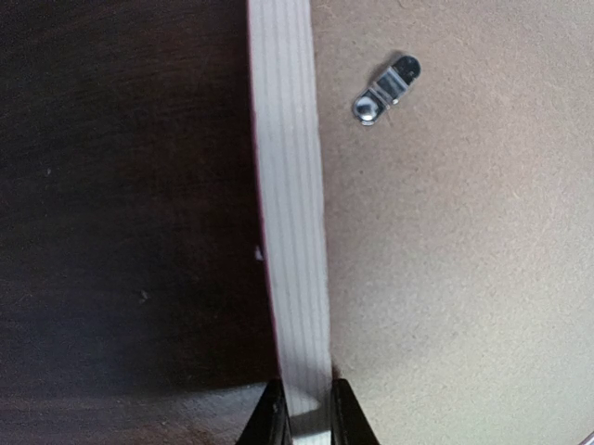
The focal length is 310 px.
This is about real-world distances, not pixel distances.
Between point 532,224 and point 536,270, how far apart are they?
2.1cm

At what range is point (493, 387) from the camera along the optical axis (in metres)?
0.117

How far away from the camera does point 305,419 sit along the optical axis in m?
0.092

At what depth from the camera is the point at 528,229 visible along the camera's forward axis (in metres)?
0.102

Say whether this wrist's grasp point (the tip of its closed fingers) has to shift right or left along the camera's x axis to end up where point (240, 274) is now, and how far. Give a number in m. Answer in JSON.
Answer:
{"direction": "left", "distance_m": 0.020}

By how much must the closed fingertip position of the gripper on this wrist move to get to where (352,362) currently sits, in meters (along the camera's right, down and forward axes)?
(0.015, -0.008, 0.008)

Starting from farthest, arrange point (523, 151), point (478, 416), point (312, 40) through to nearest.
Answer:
point (478, 416), point (523, 151), point (312, 40)

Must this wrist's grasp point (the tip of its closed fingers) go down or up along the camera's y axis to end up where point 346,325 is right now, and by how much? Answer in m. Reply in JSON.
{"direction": "up", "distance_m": 0.023}

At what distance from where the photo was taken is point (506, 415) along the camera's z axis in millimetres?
128

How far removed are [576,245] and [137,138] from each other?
183 mm

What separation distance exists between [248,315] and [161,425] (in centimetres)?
6.4

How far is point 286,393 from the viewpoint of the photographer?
8.7 centimetres

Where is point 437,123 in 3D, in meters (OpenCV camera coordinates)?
(0.042, -0.034, 0.089)

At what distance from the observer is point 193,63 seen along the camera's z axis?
0.248 feet

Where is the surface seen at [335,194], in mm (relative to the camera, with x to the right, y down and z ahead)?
(9, -11, 88)

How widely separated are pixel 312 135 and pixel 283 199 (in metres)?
0.018

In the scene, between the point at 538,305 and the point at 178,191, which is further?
the point at 538,305

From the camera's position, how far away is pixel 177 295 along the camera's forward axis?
0.089m

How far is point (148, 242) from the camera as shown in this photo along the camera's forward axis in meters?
0.084

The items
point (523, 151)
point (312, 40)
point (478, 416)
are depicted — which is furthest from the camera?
point (478, 416)

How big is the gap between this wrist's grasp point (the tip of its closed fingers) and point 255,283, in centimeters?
4.1

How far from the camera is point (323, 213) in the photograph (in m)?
0.089

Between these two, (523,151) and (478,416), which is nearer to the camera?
(523,151)

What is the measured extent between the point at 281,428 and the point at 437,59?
0.409 feet

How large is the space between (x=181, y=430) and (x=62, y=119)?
120 millimetres

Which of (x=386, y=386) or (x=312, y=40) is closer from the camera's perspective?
(x=312, y=40)

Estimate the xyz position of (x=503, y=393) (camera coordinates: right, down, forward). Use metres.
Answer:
(0.100, 0.081, 0.121)
